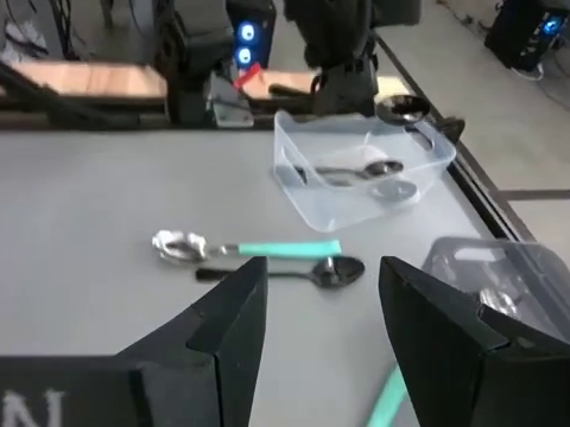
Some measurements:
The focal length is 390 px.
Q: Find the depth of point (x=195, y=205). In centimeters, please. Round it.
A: 44 centimeters.
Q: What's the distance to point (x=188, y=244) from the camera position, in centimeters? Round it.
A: 39 centimeters.
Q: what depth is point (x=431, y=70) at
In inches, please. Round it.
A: 111 inches.
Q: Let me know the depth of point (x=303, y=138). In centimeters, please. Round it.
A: 54 centimeters.
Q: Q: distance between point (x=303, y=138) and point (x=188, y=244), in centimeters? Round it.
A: 24 centimeters.
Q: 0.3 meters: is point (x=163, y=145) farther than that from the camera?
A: Yes.
